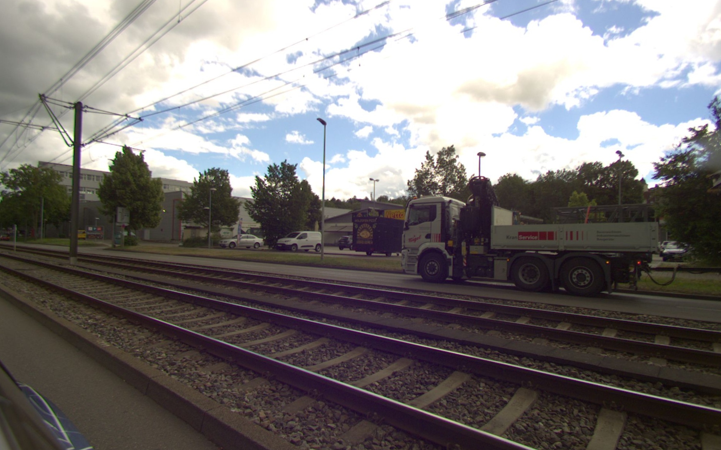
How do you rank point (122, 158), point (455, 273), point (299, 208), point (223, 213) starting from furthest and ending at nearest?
point (122, 158)
point (223, 213)
point (299, 208)
point (455, 273)

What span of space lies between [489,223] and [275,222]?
80.6 ft

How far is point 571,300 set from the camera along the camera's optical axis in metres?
9.68

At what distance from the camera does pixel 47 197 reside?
7690 centimetres

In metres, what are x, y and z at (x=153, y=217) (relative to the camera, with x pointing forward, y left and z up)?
(46.61, 25.27, 0.95)

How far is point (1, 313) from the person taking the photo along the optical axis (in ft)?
23.0

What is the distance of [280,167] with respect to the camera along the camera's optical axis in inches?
1405

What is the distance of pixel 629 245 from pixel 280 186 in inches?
1142

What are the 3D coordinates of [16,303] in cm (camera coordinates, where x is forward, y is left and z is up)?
(744, 672, -149)

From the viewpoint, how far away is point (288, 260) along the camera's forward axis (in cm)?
2459

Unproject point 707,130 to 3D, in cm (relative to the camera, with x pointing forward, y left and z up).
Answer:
(1669, -1499, 398)

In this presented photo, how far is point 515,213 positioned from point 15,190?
89.4 metres

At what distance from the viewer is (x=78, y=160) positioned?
1777 centimetres

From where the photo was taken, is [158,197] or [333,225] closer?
[158,197]

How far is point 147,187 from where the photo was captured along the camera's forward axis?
45.1 m

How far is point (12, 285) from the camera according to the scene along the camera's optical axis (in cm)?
1012

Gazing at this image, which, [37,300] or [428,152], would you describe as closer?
[37,300]

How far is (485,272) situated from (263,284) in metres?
6.94

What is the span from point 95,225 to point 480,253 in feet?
214

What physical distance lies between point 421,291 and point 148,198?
4395 cm

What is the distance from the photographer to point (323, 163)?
74.6 ft

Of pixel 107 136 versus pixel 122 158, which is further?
pixel 122 158

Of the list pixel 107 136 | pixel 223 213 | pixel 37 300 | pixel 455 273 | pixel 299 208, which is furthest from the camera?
pixel 223 213
